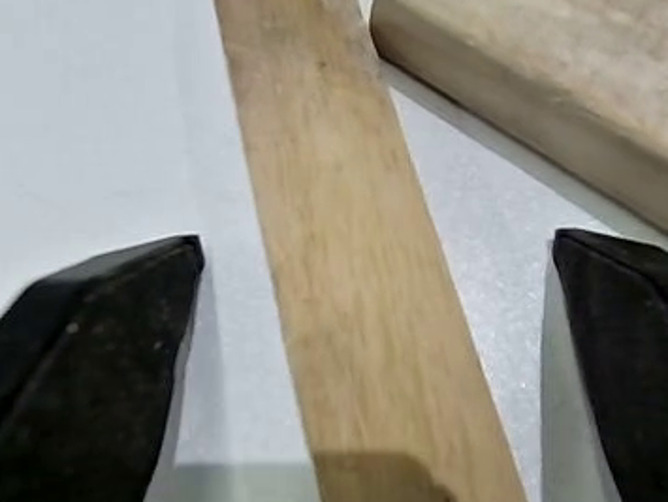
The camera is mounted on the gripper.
(1) Estimate the camera's range to the point at (473, 467).
Solution: It's 7.5 cm away.
(2) Is the camera closer to the point at (362, 380) than to the point at (175, 222)?
Solution: yes
(3) What's the range from the camera to the point at (616, 251)?
Solution: Somewhere near 7.7 cm.
(4) Checking: how far is the point at (629, 333) from my camera right now?
Solution: It's 6.9 cm away.
(5) What depth would a depth sensor at the camera report for the point at (318, 478)?
Solution: About 7.7 cm from the camera.
(6) Tell me how far into the scene the point at (463, 363) sits, measured from the camera.
Solution: 7.9 cm from the camera.
(7) Please determine how far apart the point at (473, 467) and the point at (175, 222) are.
Solution: approx 6.7 cm
